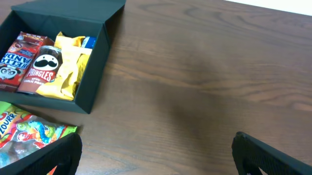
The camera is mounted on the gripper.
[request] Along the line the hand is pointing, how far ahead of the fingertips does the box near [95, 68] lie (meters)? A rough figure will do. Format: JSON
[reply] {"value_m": 0.24}
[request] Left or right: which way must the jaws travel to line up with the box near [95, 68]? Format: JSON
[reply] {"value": "left"}
